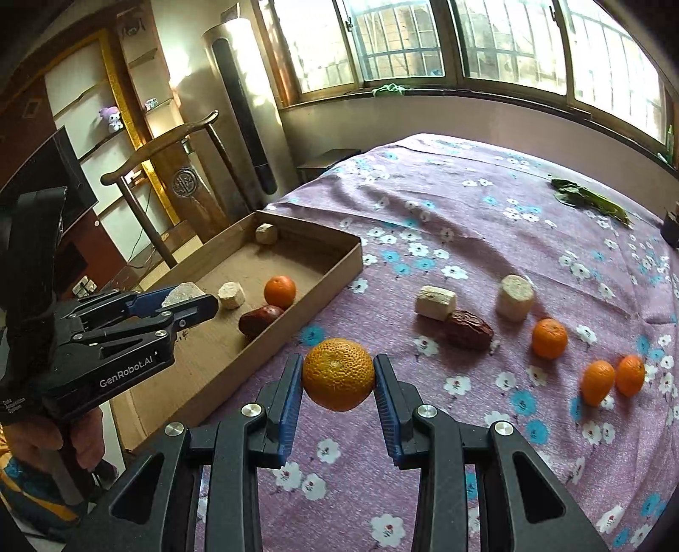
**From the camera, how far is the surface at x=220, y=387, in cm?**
18.9 centimetres.

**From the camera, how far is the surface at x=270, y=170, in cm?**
176.1 centimetres.

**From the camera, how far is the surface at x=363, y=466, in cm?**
15.0 centimetres.

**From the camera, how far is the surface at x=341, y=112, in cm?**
141.3 centimetres.

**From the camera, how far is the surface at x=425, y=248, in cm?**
29.4 centimetres.

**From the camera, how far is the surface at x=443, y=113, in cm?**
100.5 centimetres.

